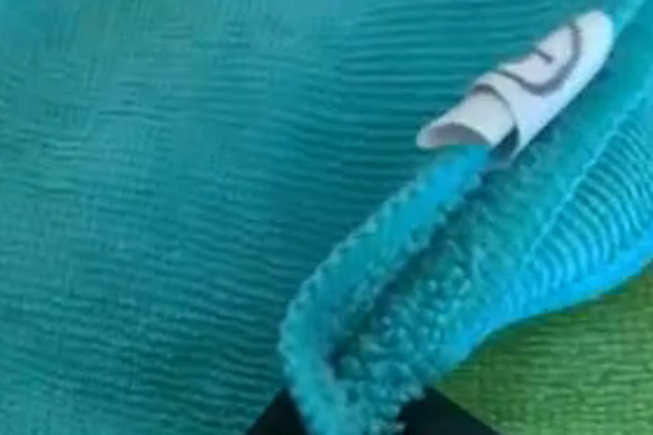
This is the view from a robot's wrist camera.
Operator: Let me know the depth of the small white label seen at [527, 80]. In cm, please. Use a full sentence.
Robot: The camera sees the small white label seen at [527, 80] at a depth of 10.5 centimetres.
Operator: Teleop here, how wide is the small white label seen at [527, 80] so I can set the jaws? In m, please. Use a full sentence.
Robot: For the small white label seen at [527, 80], the width is 0.010 metres.
